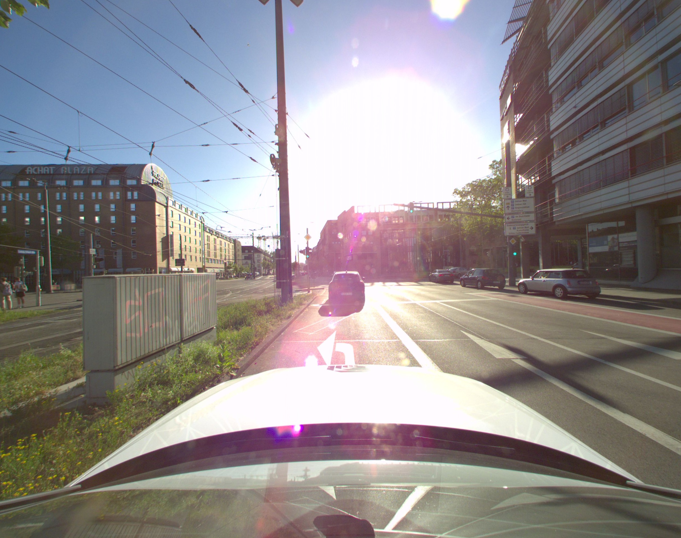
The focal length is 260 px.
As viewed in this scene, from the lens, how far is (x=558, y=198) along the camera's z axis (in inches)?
713

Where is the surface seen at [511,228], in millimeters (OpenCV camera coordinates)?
(13444, -3118, 19946)

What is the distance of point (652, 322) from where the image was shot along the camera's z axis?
664 cm

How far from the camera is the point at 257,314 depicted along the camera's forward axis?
27.9 ft

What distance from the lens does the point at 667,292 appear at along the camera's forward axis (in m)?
11.4

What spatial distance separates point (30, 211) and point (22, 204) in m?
2.29

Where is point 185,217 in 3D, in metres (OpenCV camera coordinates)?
(-45.85, -14.94, 76.49)

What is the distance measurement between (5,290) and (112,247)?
56.5 meters

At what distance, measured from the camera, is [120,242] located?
59.9m

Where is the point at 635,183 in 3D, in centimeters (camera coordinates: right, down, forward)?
(1483, -421, 1263)

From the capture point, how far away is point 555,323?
22.0ft

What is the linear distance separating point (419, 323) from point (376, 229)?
69.1 meters

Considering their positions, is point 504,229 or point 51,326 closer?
point 51,326

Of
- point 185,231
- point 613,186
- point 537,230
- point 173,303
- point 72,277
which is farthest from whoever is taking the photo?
point 185,231

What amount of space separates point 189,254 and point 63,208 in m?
27.6

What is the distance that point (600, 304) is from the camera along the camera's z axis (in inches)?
382

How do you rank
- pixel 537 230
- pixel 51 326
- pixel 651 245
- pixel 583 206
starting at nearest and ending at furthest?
pixel 51 326 → pixel 651 245 → pixel 583 206 → pixel 537 230

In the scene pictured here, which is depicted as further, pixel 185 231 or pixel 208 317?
pixel 185 231

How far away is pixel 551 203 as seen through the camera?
839 inches

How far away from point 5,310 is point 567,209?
32979 millimetres

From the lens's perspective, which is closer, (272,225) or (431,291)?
(431,291)

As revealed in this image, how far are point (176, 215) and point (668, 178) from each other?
84953 millimetres

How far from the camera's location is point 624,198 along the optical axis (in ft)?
43.4
